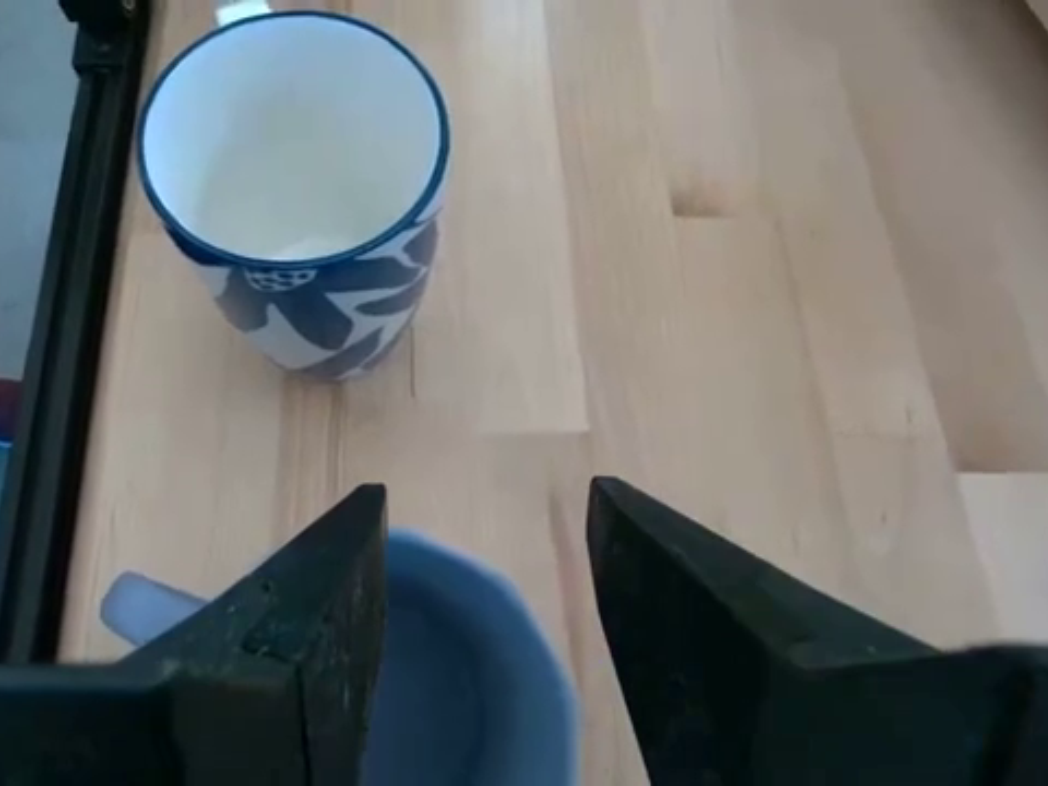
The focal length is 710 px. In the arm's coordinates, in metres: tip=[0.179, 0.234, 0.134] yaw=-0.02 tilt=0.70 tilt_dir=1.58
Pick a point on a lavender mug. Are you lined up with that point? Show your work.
Lavender mug: pixel (457, 658)
Where the gripper would land if it went straight down: (474, 556)
Offset right in the picture ≈ -0.003 m
Offset up in the picture ≈ -0.024 m
Picture right, in the arm's axes = (cos(yaw), sin(yaw)) = (cos(-0.02), sin(-0.02)) = (1.000, -0.020)
Picture up, in the arm's axes = (-sin(yaw), cos(yaw)) = (0.020, 1.000)
Move = offset right × picture right + offset up × picture up = -0.003 × (1.000, -0.020) + (-0.024) × (0.020, 1.000) = (-0.003, -0.024) m
New position = tip + move = (0.179, 0.234) + (-0.003, -0.024) = (0.176, 0.210) m
Distance to move = √((-0.003)² + (-0.024)²) = 0.024 m
Lined up (within 0.02 m)? 0.024 ≥ 0.02, so no
